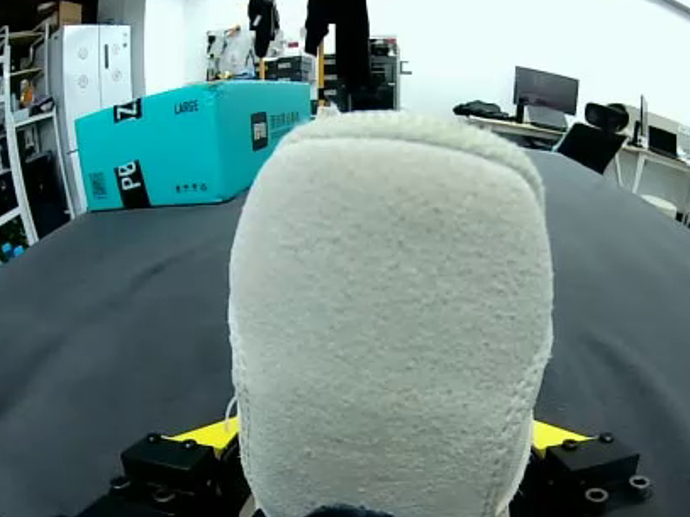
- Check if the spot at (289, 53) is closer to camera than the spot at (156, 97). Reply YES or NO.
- NO
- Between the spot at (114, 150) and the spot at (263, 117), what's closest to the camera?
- The spot at (114, 150)
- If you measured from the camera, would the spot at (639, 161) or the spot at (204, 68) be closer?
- The spot at (639, 161)
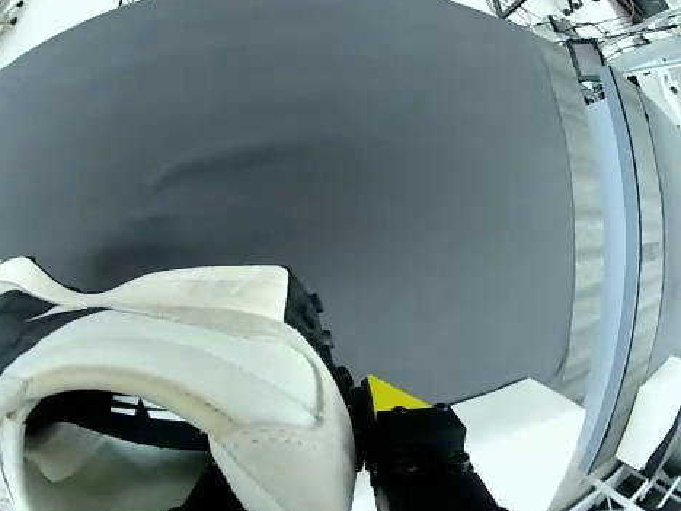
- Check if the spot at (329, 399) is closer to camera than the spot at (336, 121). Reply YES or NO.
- YES
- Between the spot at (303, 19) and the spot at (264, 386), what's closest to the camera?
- The spot at (264, 386)
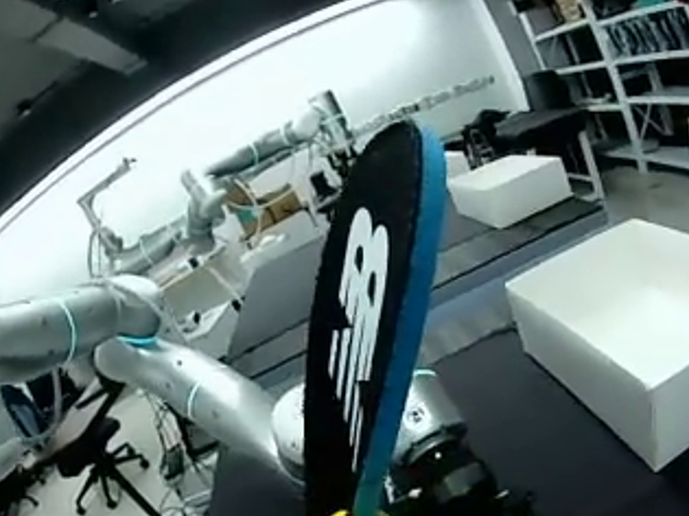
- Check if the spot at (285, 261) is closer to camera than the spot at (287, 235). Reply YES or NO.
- YES
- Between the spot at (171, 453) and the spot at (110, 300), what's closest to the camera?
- The spot at (110, 300)
